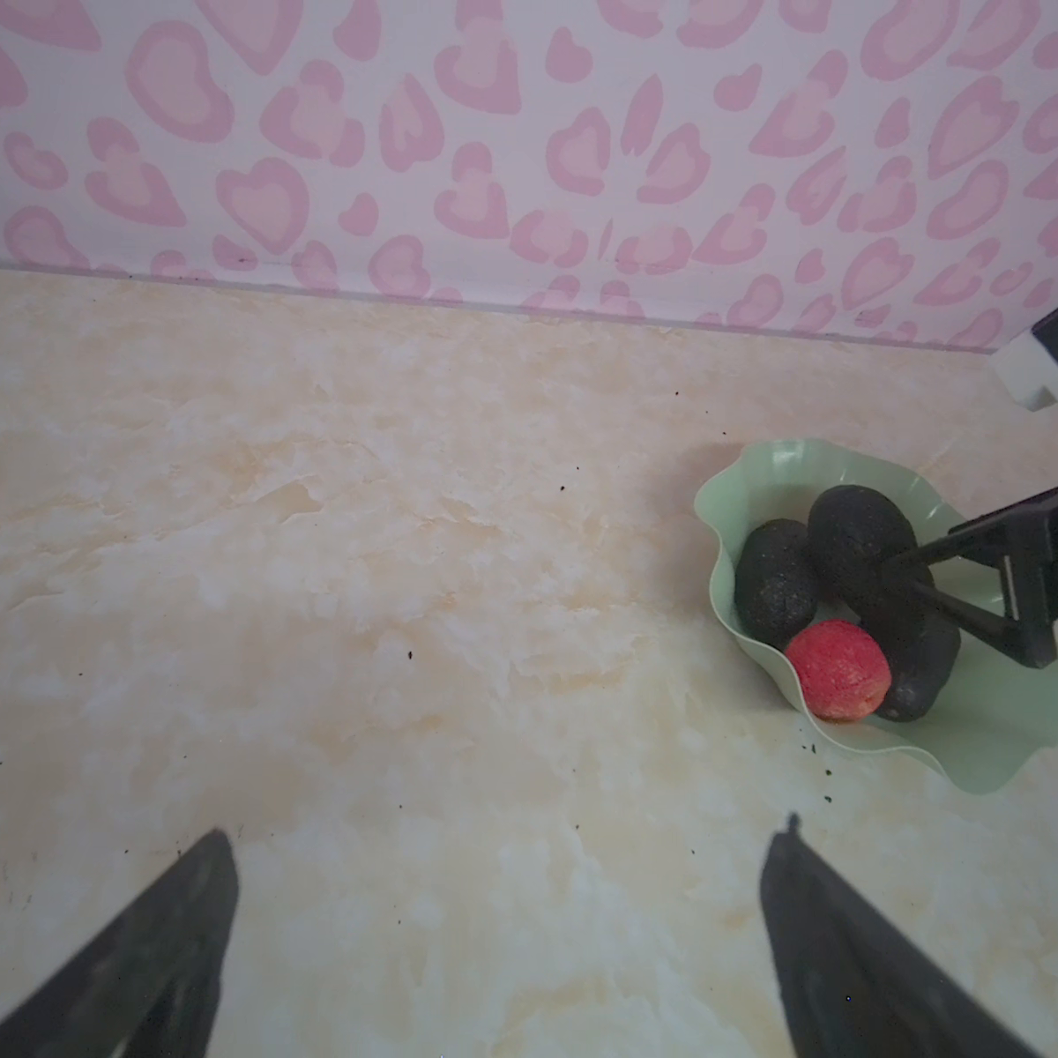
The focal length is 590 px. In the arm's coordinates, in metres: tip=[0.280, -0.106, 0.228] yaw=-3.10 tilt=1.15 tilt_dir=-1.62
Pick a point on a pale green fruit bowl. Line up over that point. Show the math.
Pale green fruit bowl: at (1001, 711)
Going straight down, the gripper lands at: (399, 981)
Error right in the image ≈ 0.338 m
Error up in the image ≈ 0.117 m
Image right, in the arm's axes = (cos(yaw), sin(yaw)) = (cos(-3.10), sin(-3.10)) = (-0.999, -0.042)
Image up, in the arm's axes = (-sin(yaw), cos(yaw)) = (0.042, -0.999)
Move = error right × image right + error up × image up = 0.338 × (-0.999, -0.042) + 0.117 × (0.042, -0.999) = (-0.333, -0.131) m
New position = tip + move = (0.280, -0.106) + (-0.333, -0.131) = (-0.053, -0.237) m
Distance to move = √((-0.333)² + (-0.131)²) = 0.358 m
Lined up already (within 0.02 m)? 0.358 ≥ 0.02, so no
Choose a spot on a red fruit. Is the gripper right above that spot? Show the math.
Red fruit: at (836, 655)
Going straight down, the gripper lands at: (399, 981)
Error right in the image ≈ 0.232 m
Error up in the image ≈ 0.137 m
Image right, in the arm's axes = (cos(yaw), sin(yaw)) = (cos(-3.10), sin(-3.10)) = (-0.999, -0.042)
Image up, in the arm's axes = (-sin(yaw), cos(yaw)) = (0.042, -0.999)
Move = error right × image right + error up × image up = 0.232 × (-0.999, -0.042) + 0.137 × (0.042, -0.999) = (-0.226, -0.147) m
New position = tip + move = (0.280, -0.106) + (-0.226, -0.147) = (0.054, -0.253) m
Distance to move = √((-0.226)² + (-0.147)²) = 0.270 m
Lined up (within 0.02 m)? 0.270 ≥ 0.02, so no
